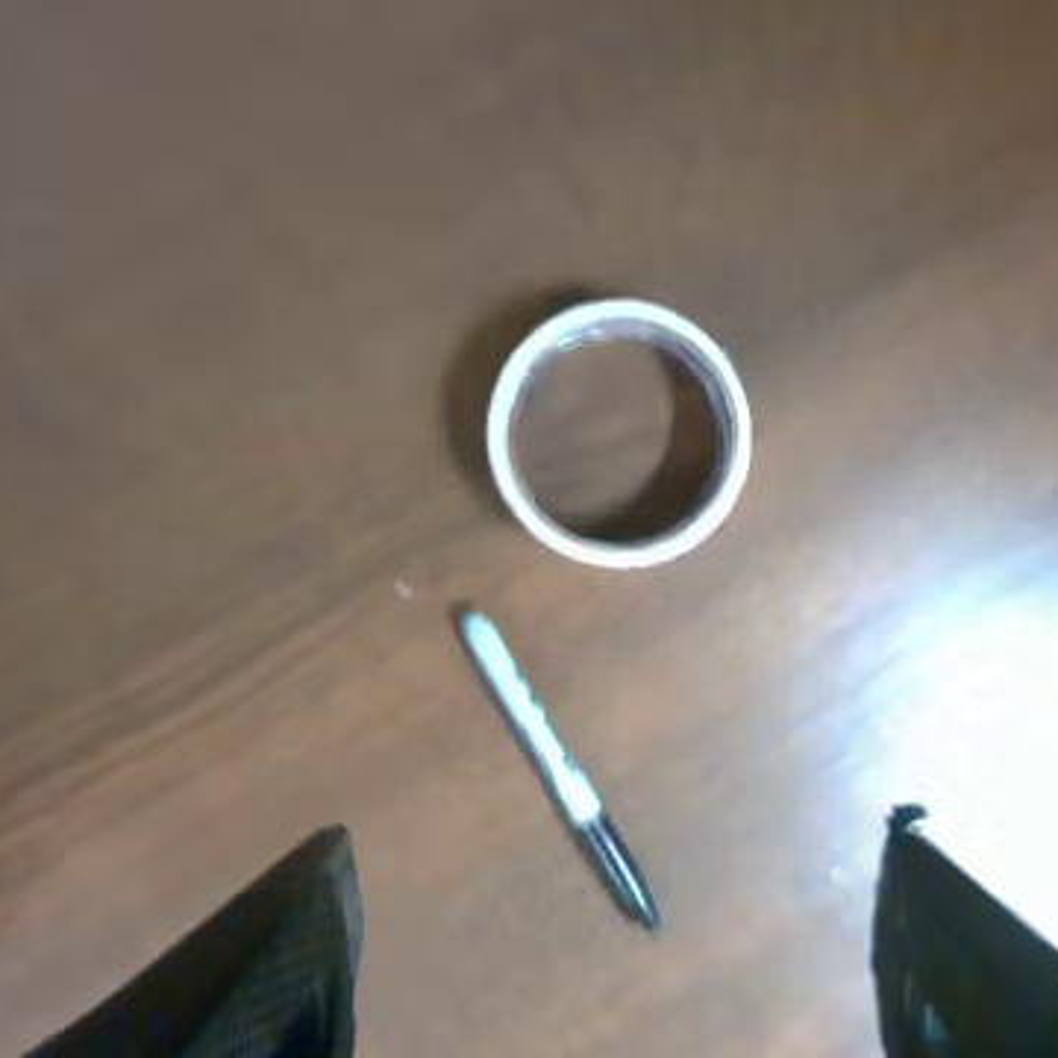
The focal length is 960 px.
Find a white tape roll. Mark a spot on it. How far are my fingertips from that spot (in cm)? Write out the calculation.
Where the fingertips would meet: at (618, 876), depth ≈ 9.5 cm
White tape roll: at (606, 321), depth ≈ 33.7 cm
Forward = object depth − fingertip depth = 33.7 − 9.5 = 24.2 cm
Right of the fingertips ≈ -0.4 cm
Down from the fingertips ≈ -10.7 cm
Total distance = √(forward² + right² + down²) = √(24.2² + (-0.4)² + (-10.7)²) = 26.5 cm
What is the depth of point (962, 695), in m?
0.364
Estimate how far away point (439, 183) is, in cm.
33.5
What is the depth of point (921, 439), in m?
0.357
